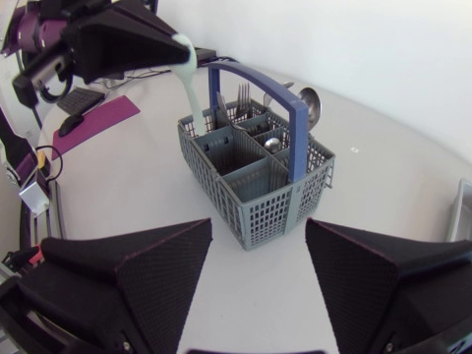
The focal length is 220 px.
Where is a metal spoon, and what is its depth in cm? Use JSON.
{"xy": [308, 94], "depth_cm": 30.7}
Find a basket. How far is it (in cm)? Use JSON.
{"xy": [265, 196], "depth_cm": 24.7}
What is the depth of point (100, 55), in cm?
11.3
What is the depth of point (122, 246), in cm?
5.5
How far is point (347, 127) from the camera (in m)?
0.573
